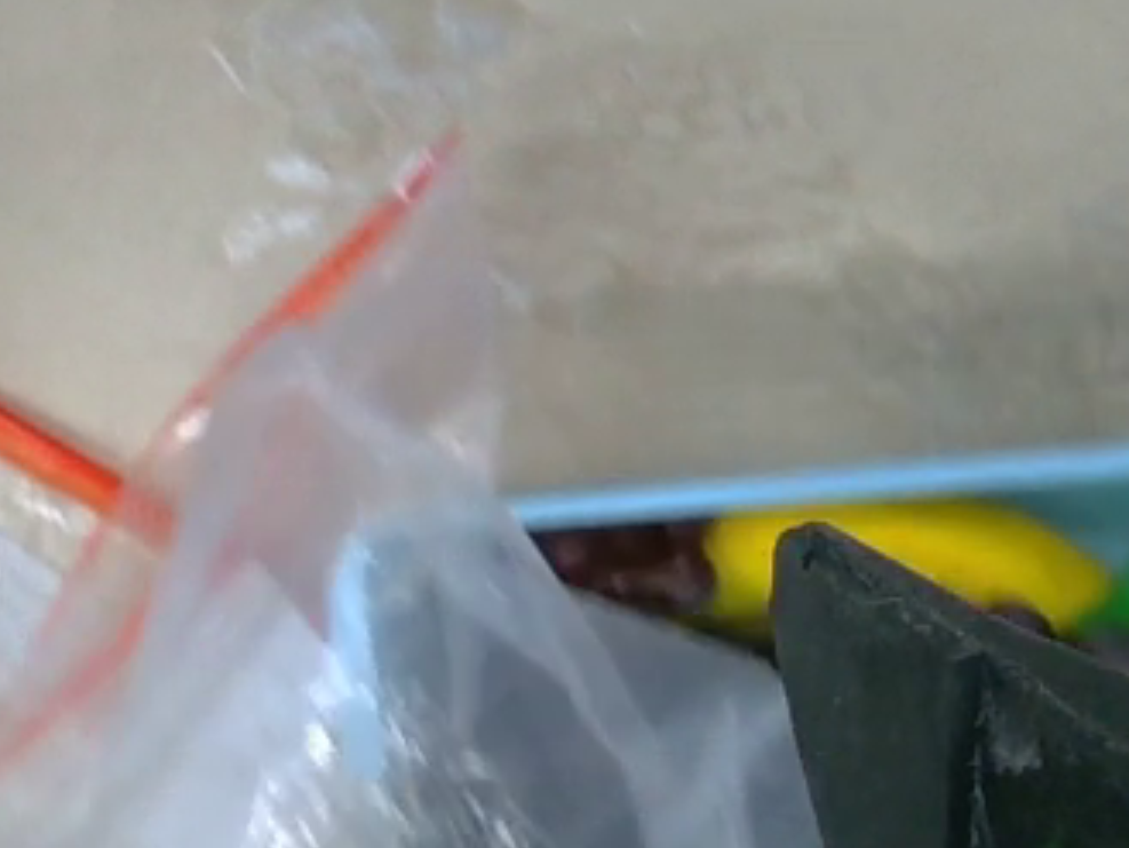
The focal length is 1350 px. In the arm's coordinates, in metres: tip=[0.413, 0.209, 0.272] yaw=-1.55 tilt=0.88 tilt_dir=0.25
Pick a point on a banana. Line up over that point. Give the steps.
Banana: pixel (986, 551)
Going straight down, the gripper lands at: (623, 430)
Gap right in the picture: about 0.093 m
Gap up in the picture: about -0.028 m
Picture right, in the arm's axes = (cos(yaw), sin(yaw)) = (cos(-1.55), sin(-1.55)) = (0.021, -1.000)
Picture up, in the arm's axes = (-sin(yaw), cos(yaw)) = (1.000, 0.021)
Move = gap right * picture right + gap up * picture up = 0.093 * (0.021, -1.000) + (-0.028) * (1.000, 0.021) = (-0.026, -0.094) m
New position = tip + move = (0.413, 0.209) + (-0.026, -0.094) = (0.387, 0.115) m
Length of the move = sqrt((-0.026)^2 + (-0.094)^2) = 0.098 m
Already lined up (within 0.02 m)? 0.098 >= 0.02, so no
